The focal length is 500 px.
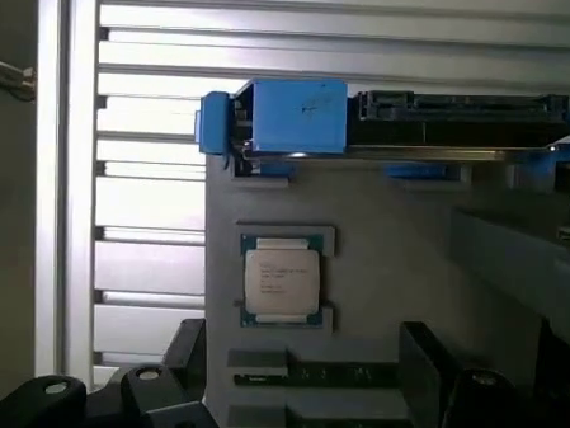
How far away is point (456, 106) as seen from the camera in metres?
0.142

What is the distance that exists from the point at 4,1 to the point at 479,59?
109.9cm

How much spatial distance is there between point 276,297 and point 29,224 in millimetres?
1007

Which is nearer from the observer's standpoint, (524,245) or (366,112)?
(366,112)

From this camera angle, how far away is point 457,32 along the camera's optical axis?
0.955 feet

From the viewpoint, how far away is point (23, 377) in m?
1.156

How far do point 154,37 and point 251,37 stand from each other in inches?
2.28

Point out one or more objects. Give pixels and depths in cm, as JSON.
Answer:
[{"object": "cpu", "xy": [282, 277], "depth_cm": 28.4}]

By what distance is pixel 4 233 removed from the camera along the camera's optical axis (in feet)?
3.650

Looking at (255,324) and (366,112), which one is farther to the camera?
(255,324)

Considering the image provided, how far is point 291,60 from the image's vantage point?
11.42 inches

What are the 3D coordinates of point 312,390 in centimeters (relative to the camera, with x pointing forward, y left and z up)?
(28.3, -1.5, -9.8)

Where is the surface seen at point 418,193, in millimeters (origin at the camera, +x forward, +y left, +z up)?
(294, -77, 12)

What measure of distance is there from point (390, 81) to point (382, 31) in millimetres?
30

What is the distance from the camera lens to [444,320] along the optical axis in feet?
0.992

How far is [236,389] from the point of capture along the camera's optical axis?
11.72 inches

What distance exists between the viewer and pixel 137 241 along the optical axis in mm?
302

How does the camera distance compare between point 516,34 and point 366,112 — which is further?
point 516,34
